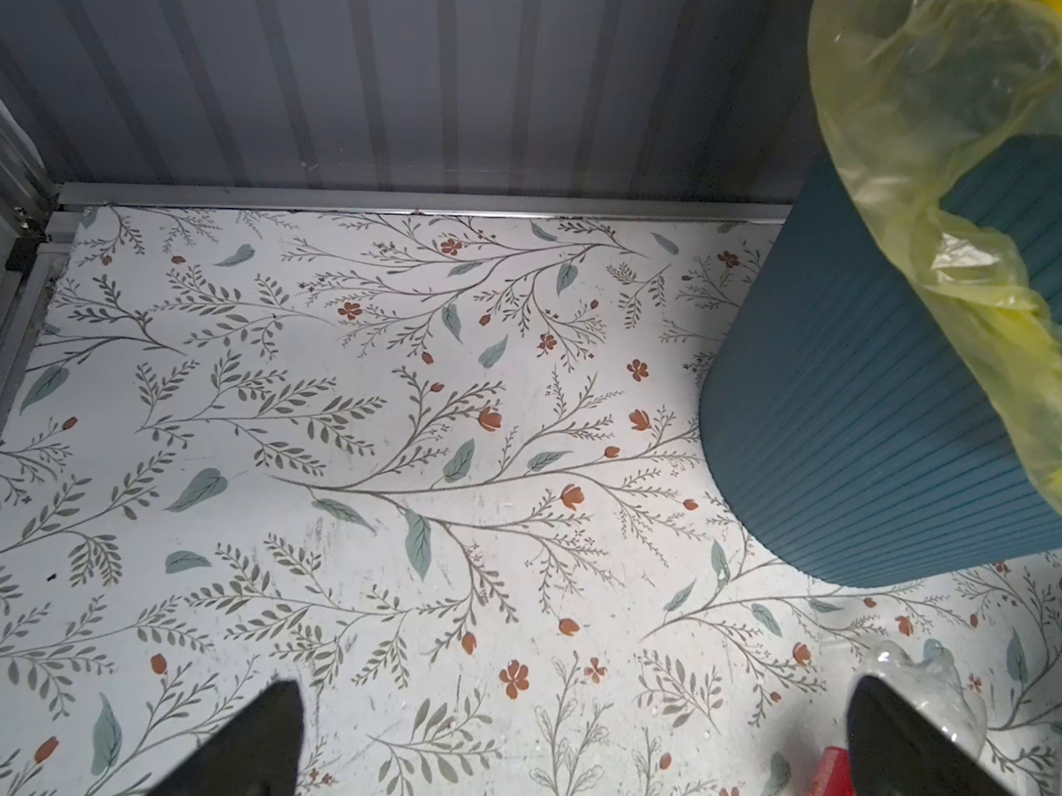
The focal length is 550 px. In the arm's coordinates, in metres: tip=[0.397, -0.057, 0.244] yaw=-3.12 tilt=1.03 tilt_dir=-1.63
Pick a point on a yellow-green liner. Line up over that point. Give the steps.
Yellow-green liner: at (933, 120)
Where the gripper would land: (505, 748)
Error right in the image ≈ 0.088 m
Error up in the image ≈ 0.121 m
Image right, in the arm's axes = (cos(yaw), sin(yaw)) = (cos(-3.12), sin(-3.12)) = (-1.000, -0.022)
Image up, in the arm's axes = (-sin(yaw), cos(yaw)) = (0.022, -1.000)
Move = error right · image right + error up · image up = 0.088 · (-1.000, -0.022) + 0.121 · (0.022, -1.000) = (-0.085, -0.123) m
Target = tip + move = (0.397, -0.057) + (-0.085, -0.123) = (0.312, -0.180) m
Length of the move = √((-0.085)² + (-0.123)²) = 0.150 m
Lined up to begin with (within 0.02 m)? 0.150 ≥ 0.02, so no
